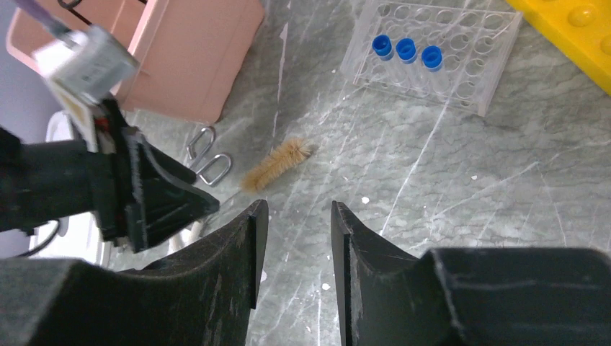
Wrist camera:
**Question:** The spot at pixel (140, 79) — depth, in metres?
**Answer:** 0.28 metres

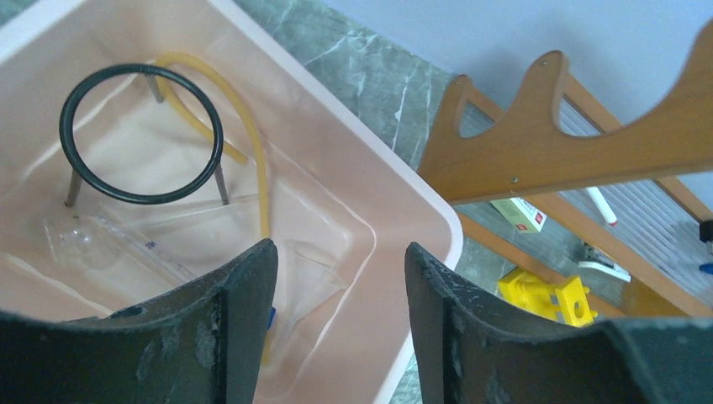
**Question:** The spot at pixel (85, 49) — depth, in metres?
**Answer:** 0.20 metres

